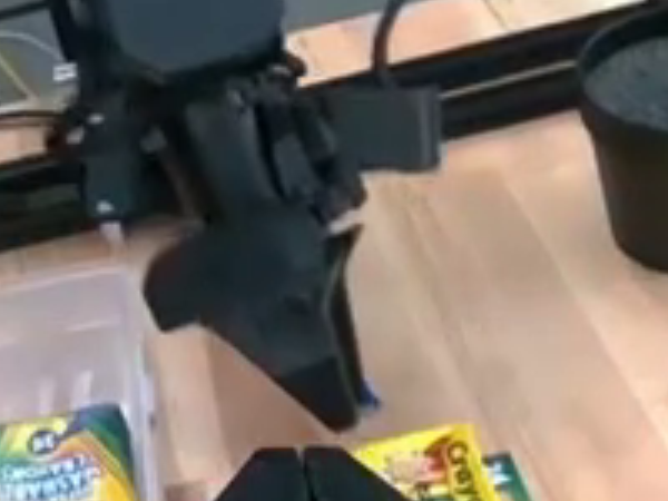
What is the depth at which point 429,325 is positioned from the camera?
0.577m

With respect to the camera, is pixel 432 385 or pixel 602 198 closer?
pixel 432 385

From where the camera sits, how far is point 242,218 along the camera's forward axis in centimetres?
40.3

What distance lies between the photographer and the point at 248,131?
1.357ft

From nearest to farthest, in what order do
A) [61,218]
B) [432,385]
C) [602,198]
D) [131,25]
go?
1. [131,25]
2. [432,385]
3. [602,198]
4. [61,218]

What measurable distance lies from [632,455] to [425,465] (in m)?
0.099

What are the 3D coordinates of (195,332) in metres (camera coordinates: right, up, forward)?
(-0.077, -0.045, 0.594)

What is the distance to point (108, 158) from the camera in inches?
26.03

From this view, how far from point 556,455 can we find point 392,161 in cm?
15.8

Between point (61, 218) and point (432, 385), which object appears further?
point (61, 218)

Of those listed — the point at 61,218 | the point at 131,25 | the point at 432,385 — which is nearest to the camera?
the point at 131,25

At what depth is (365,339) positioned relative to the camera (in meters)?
0.574

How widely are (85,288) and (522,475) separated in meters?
0.258

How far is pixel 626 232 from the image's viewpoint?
582 mm

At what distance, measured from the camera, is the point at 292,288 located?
392 millimetres

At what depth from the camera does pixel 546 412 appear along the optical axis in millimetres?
520

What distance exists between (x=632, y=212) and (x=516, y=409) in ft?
0.397

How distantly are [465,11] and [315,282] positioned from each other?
0.475m

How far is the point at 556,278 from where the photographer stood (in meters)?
0.593

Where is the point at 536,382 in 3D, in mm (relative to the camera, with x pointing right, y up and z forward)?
(96, -64, 536)

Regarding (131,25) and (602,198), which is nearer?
(131,25)

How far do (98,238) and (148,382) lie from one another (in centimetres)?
14.1

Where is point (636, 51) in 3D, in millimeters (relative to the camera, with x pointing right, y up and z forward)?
(155, 103, 592)
